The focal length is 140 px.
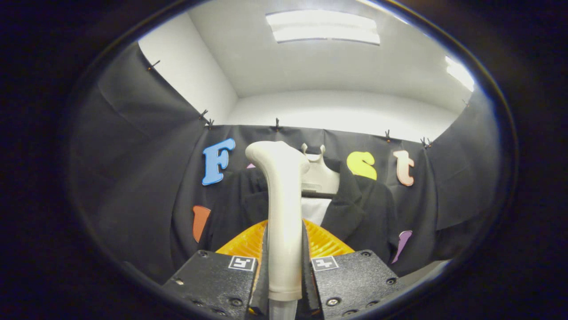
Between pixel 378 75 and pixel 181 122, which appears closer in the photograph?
pixel 181 122

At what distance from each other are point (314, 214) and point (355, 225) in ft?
0.256

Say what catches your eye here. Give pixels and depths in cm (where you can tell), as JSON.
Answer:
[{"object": "dark jacket", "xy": [364, 208], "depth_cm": 23.3}, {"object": "pale hanger", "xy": [317, 171]}, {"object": "garment steamer", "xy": [284, 213], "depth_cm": 11.1}, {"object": "bright light panel", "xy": [323, 28]}]

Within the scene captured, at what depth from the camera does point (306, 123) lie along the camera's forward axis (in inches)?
63.05

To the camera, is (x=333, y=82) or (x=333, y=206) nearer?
(x=333, y=206)

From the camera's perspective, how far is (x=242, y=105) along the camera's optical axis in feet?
6.497

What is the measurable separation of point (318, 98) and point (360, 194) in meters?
1.968

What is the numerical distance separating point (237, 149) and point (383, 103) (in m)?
2.127

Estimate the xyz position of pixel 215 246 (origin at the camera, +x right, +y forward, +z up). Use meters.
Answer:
(-0.136, 0.196, -0.180)

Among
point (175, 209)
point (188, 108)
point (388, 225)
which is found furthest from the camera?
point (188, 108)

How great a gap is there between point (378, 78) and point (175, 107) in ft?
8.111

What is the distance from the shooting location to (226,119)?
181.7 cm

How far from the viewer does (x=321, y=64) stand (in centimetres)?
141.5

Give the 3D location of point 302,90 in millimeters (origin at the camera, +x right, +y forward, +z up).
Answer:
(229, 1953, 1279)

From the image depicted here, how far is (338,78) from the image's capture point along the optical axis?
1638 mm

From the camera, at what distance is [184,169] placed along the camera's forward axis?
72.2 cm

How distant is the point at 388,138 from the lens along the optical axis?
843mm

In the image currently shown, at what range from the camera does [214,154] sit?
0.836 metres
